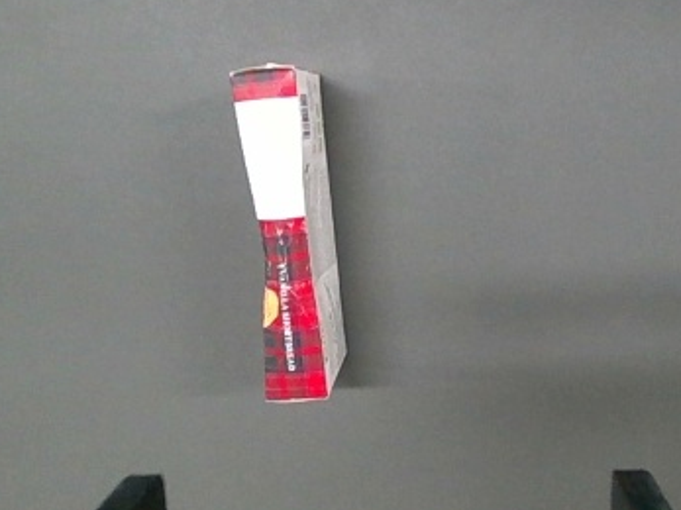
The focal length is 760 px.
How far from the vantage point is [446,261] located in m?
0.534

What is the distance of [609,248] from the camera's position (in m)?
0.516

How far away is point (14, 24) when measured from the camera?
535 millimetres

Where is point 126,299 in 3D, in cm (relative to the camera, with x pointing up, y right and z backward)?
(-3.1, -15.1, -56.9)

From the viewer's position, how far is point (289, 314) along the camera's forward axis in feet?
1.648

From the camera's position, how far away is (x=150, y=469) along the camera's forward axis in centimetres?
63.4

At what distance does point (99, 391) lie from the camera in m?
0.588

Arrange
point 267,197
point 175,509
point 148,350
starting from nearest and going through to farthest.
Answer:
point 267,197
point 148,350
point 175,509

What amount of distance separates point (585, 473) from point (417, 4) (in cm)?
36.8

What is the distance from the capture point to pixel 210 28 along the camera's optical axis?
0.518m

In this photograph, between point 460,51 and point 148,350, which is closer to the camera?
point 460,51

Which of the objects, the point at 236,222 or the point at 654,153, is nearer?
the point at 654,153

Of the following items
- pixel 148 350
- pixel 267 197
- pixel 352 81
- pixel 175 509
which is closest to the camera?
pixel 267 197

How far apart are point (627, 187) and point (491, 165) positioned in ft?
0.312

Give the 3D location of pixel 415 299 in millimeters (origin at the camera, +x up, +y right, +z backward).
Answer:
(-31, 54, -543)

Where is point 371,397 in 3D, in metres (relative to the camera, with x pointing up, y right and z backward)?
(-0.104, 0.025, -0.564)

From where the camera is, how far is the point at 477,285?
53.5 centimetres

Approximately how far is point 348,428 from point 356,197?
0.174 metres

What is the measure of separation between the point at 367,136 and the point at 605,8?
180 millimetres

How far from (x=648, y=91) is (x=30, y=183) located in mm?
430

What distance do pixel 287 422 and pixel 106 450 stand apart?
13.8cm

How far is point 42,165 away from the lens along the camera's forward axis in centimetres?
55.3

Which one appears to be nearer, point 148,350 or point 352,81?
point 352,81
